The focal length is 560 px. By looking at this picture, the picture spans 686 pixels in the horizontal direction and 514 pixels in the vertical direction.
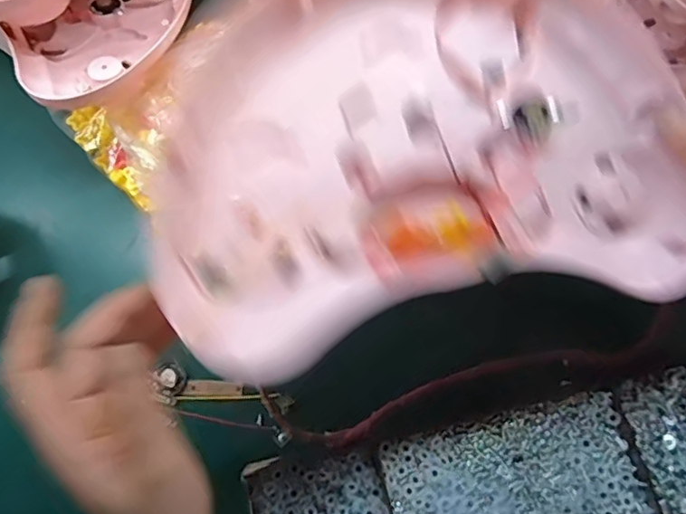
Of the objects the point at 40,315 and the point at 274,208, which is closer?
the point at 40,315

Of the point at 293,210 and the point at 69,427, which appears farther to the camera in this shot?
the point at 293,210

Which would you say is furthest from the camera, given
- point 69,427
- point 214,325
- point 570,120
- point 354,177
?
point 570,120

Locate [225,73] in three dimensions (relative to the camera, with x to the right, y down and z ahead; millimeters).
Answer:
(-67, -104, 304)

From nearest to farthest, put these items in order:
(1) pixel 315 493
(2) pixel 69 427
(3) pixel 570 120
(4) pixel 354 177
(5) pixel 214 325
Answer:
(2) pixel 69 427, (5) pixel 214 325, (4) pixel 354 177, (3) pixel 570 120, (1) pixel 315 493

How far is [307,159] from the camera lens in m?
0.329

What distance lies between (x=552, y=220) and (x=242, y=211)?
0.648ft

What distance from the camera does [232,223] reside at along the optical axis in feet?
1.028

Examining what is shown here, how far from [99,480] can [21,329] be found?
0.076m

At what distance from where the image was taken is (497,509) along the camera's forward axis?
1.401ft

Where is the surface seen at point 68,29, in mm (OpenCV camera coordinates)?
(-249, -206, 470)

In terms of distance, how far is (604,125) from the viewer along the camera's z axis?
1.269ft

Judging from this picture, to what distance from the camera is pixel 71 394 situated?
0.257m

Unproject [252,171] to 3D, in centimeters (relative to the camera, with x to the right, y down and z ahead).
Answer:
(-5.4, -5.0, 31.7)

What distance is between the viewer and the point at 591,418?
448 mm

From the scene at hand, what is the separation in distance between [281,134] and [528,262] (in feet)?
0.532

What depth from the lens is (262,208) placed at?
0.319 m

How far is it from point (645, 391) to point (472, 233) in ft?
0.690

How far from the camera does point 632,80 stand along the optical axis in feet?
1.237

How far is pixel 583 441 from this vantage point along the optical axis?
44.5cm

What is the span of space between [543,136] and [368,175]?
0.117 metres

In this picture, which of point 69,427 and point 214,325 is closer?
point 69,427

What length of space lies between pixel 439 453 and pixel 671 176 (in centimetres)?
24.6
